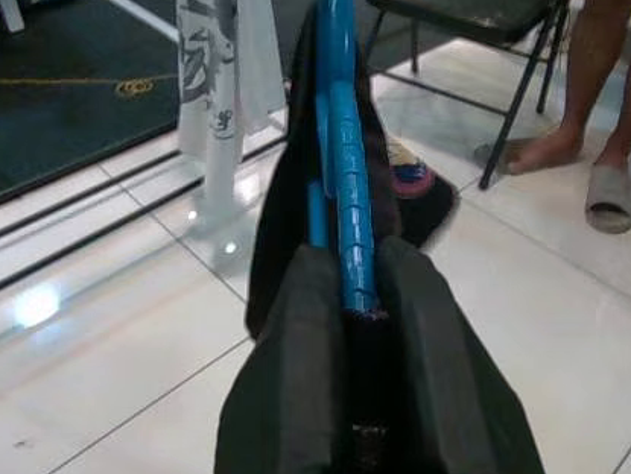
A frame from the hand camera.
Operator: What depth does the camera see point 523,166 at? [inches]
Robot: Depth: 56.5 in.
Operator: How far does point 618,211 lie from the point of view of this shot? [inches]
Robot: I'd say 52.0 in.
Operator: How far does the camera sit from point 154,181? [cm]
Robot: It's 131.8 cm away.
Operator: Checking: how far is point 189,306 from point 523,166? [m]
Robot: Roughly 0.839 m in a straight line.
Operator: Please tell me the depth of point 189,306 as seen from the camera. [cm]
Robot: Roughly 107.5 cm from the viewpoint.
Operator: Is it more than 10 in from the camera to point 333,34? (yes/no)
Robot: No.
